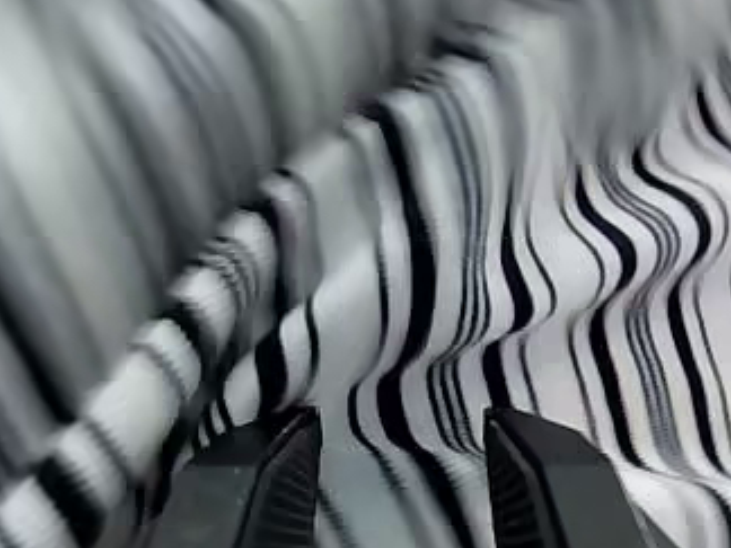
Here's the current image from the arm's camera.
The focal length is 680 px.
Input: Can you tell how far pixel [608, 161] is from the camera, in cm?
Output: 13.0 cm.
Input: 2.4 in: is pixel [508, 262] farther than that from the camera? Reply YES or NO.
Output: YES.
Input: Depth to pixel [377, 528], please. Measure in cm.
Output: 10.3 cm.
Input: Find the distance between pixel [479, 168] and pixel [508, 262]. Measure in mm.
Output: 16 mm.
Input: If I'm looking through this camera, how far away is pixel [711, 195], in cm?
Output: 13.1 cm.
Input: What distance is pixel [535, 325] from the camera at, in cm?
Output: 11.6 cm.
